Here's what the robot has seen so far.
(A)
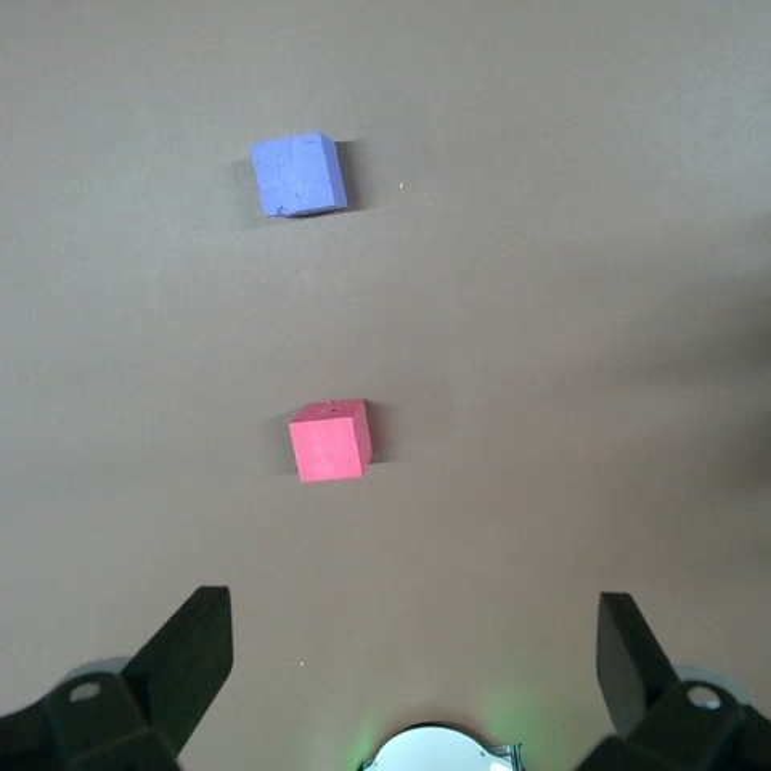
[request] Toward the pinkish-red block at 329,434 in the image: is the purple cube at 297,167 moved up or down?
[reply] Down
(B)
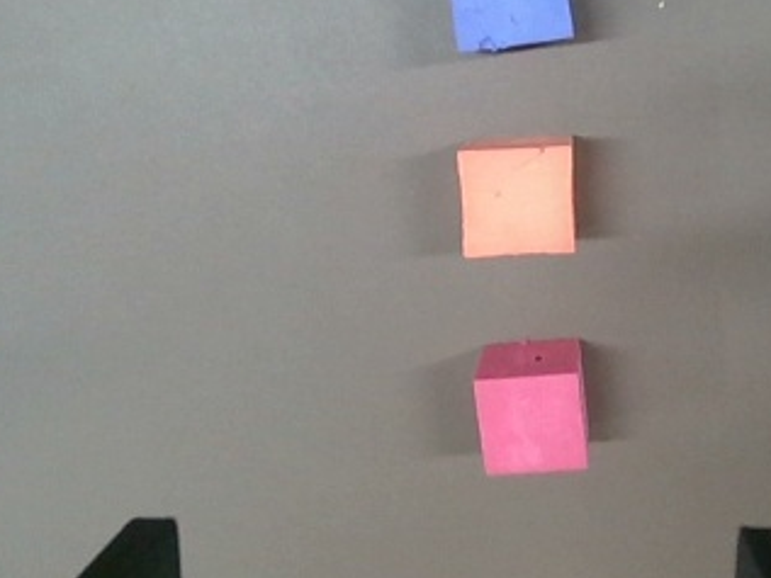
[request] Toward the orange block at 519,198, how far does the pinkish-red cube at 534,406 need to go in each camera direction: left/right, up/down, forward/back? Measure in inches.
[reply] Left by 0.3 inches, up by 4.6 inches, back by 0.9 inches
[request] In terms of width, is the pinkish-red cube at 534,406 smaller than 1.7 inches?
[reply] No
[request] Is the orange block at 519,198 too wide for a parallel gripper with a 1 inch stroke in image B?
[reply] Yes
